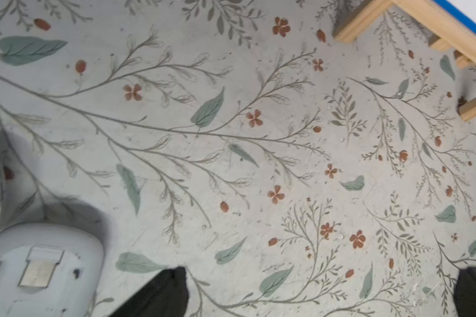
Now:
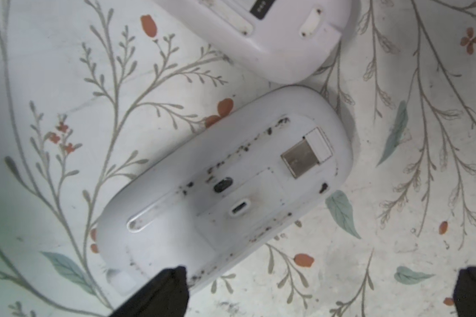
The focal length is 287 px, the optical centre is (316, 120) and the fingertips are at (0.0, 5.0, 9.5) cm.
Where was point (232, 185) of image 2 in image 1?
out of view
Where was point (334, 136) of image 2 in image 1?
[56, 237]
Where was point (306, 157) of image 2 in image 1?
[43, 269]
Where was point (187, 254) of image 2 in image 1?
out of view
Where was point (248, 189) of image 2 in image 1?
out of view
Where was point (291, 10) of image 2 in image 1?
out of view
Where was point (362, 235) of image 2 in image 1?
[168, 262]
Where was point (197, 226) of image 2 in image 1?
out of view
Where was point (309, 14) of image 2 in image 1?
out of view
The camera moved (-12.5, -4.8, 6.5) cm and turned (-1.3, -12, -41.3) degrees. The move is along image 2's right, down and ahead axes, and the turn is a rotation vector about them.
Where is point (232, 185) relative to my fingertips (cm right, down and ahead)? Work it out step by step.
Match in image 1: out of view, so can't triangulate
Depth by eye ≈ 11.8 cm
Right of the camera ≈ -3.5 cm
Down from the camera ≈ 2.5 cm
Offset = (right, down, depth) - fingertips = (-3.5, 2.5, 11.8) - (0.0, 5.0, 9.5) = (-3.5, -2.5, 2.3) cm
Between the fingers? no
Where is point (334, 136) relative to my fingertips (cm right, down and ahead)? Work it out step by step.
Match in image 1: (56, 237)
Lens distortion: small
Corrected for the turn = (56, 237) rotated by (1.3, 12, 41.3) degrees = (139, 62)
Shift in x = 139 - 334 = -195 px
Pixels from centre = 139 - 316 = -177 px
Depth = (focal length × move right - pixels from centre × move ahead) / shift = (287 × (-12.5) - (-177) × 6.5) / (-195) = (-3587.5 - (-1150.5)) / (-195) = -2437 / (-195) = 12.5 cm
Right of the camera = (x - centre x) × depth / focal length = (334 - 316) × 12.5 / 287 = 0.8 cm
Down from the camera = (y - centre y) × depth / focal length = (136 - 120) × 12.5 / 287 = 0.7 cm
Offset = (right, down, depth) - fingertips = (0.8, 0.7, 12.5) - (0.0, 5.0, 9.5) = (0.8, -4.3, 3.0) cm
Between the fingers? no
